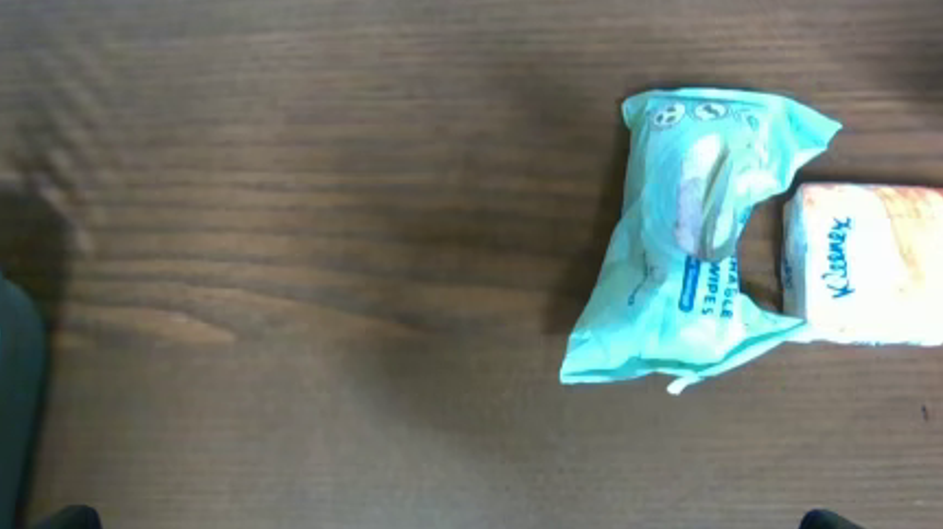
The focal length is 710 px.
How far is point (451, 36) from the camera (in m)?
0.307
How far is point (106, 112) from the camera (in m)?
0.312
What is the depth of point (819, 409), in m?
0.256
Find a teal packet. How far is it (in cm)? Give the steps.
Location: (725, 143)
Edges: (673, 392), (729, 89)
Span in pixels = √((729 - 673)² + (392 - 89)²) = 308 px
Physical span ≈ 11.2 cm
Depth = focal length × physical span / span in pixels = 710 × 11.2 / 308 = 25.8 cm
